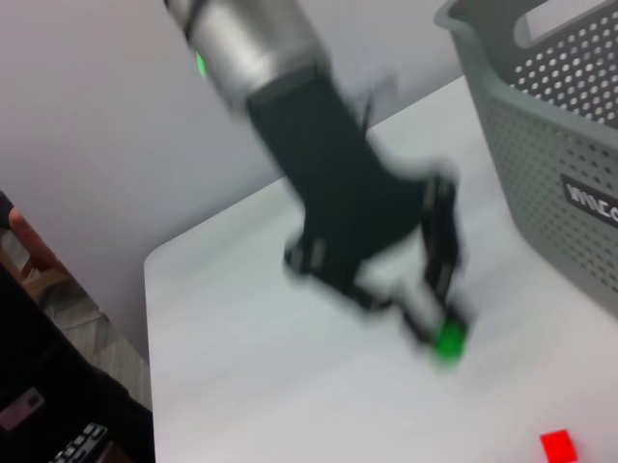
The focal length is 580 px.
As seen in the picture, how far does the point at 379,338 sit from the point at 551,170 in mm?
192

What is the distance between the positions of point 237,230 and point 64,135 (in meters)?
0.232

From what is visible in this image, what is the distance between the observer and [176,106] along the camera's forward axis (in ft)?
2.373

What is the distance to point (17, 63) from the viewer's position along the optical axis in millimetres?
651

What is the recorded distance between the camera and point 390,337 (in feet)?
1.560

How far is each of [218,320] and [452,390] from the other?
274 millimetres

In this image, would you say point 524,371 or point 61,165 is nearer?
point 524,371

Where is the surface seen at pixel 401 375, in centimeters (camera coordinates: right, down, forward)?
(6.4, 10.6, 43.9)

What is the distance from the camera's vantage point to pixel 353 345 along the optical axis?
48.6cm

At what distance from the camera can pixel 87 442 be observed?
830 mm

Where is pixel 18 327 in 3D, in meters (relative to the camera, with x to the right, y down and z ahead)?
(-0.330, 0.104, 0.658)

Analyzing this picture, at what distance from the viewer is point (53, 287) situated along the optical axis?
275.5 cm

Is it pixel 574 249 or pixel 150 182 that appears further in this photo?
pixel 150 182

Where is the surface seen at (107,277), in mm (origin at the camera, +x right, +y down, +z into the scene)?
(-283, 59, 803)

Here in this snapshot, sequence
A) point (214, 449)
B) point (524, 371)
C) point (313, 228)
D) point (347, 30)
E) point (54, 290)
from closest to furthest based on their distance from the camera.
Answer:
point (313, 228), point (524, 371), point (214, 449), point (347, 30), point (54, 290)

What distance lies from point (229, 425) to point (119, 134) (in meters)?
0.406

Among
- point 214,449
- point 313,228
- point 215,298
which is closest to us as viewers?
point 313,228

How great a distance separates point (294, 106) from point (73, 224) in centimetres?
54.8

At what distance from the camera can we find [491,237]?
0.517 meters

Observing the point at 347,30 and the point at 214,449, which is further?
the point at 347,30

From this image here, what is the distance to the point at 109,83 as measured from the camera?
688 millimetres

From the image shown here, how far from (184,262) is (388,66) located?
1.230 ft

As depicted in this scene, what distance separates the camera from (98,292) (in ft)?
2.652
